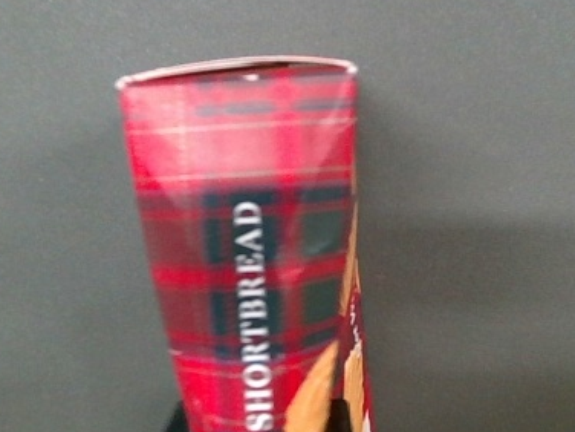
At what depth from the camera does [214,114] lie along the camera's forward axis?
9.1 centimetres

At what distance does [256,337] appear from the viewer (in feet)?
0.319

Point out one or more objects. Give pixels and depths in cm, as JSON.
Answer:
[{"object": "grey tabletop", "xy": [539, 167], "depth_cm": 20.3}]

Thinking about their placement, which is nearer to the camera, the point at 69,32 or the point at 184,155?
the point at 184,155

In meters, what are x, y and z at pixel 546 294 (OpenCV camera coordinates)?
(0.094, 0.029, 0.212)

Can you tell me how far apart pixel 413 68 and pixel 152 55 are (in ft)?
0.280

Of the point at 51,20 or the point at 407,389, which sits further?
the point at 407,389

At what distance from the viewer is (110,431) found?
0.222 metres

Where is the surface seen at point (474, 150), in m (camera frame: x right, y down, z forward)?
(0.064, -0.022, 0.201)

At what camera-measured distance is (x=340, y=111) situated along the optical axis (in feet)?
0.314

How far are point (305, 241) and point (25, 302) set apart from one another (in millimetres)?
153

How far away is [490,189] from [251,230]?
0.135 m

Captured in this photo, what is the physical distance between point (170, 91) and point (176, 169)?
0.039ft

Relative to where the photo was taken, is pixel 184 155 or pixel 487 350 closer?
pixel 184 155

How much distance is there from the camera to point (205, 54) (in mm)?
195

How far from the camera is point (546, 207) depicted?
0.205 meters

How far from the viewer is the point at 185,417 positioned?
14.6 centimetres

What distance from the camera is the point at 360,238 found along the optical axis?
207 millimetres
